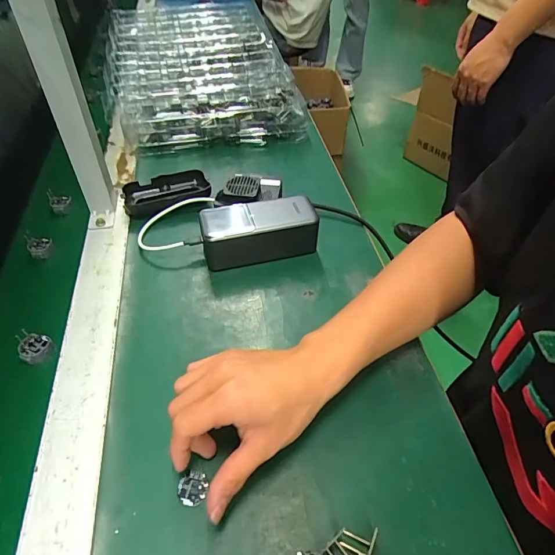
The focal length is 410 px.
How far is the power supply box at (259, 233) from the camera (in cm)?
47.0
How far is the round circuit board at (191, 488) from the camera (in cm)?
30.8
